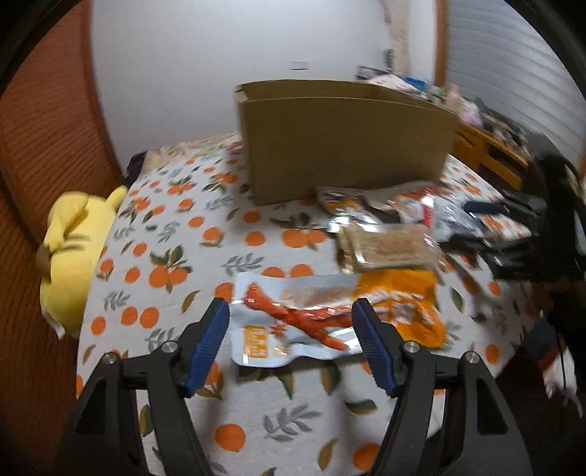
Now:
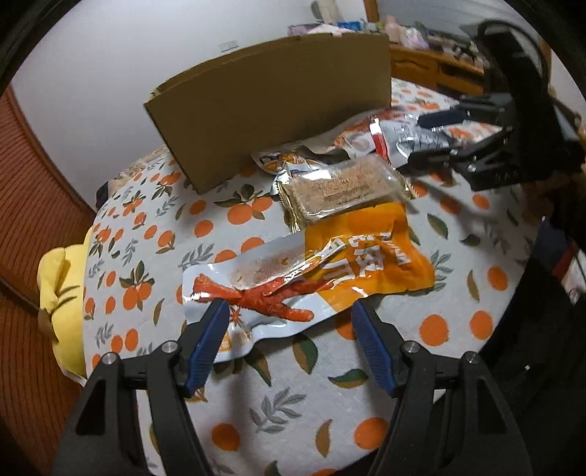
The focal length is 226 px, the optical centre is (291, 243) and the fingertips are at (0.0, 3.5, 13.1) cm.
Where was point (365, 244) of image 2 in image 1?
[404, 300]
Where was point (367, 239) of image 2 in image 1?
[405, 296]
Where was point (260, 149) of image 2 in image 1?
[324, 185]
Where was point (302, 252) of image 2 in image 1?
[351, 291]
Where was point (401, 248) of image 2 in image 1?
[427, 310]
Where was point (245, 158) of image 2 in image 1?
[307, 188]
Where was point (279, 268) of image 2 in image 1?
[329, 299]
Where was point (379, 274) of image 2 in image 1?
[406, 327]
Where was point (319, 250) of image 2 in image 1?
[365, 294]
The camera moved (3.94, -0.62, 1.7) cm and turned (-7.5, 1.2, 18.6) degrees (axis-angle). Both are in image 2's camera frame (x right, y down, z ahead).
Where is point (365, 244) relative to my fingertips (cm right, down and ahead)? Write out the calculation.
Same point in image 1: (404, 300)
Lens distortion: too large to triangulate
Depth: about 13.9 cm
Right of the camera: about 4.7 cm
Down from the camera: about 0.1 cm
From the fingertips = (right, down, depth) - fingertips = (4.7, 0.1, 13.9) - (0.0, 3.5, 13.1) = (4.7, -3.4, 0.8) cm
Would closing now pinch that exact spot? no
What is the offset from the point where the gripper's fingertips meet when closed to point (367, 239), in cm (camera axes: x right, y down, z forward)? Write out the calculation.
Same point in image 1: (405, 296)
Lens distortion: too large to triangulate
Depth: about 14.1 cm
Right of the camera: about 4.9 cm
Down from the camera: about -0.2 cm
From the fingertips = (right, down, depth) - fingertips = (4.9, -0.2, 14.1) - (0.0, 3.5, 13.1) = (4.9, -3.7, 1.0) cm
Would closing now pinch that exact spot? no
